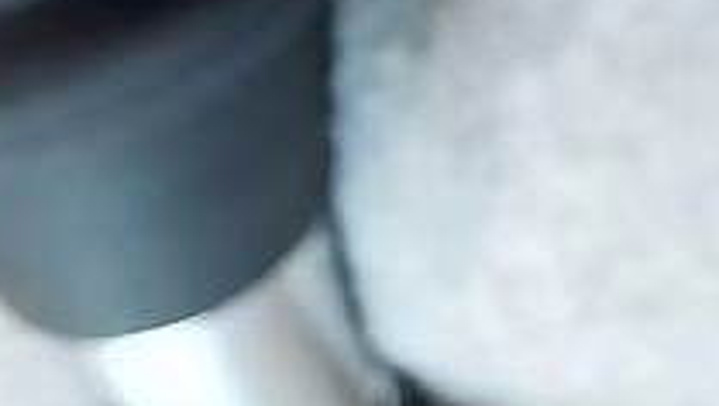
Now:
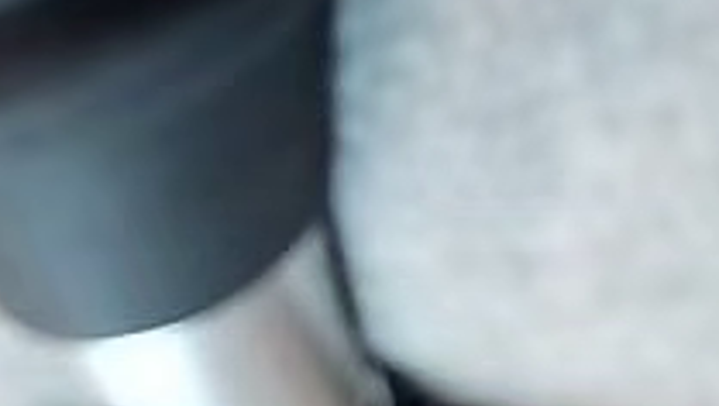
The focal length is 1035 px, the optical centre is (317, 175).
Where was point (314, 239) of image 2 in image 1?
moved
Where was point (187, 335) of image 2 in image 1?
moved
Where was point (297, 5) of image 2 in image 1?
on the gripper
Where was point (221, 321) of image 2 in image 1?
moved
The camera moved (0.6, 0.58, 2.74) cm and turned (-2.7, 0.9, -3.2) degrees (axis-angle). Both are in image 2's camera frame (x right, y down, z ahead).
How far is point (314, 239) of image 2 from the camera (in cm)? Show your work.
Same point in image 1: it moved, so can't triangulate
Estimated depth: about 8.4 cm
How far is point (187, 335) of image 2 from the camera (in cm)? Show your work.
Same point in image 1: it moved, so can't triangulate
Estimated depth: about 8.2 cm
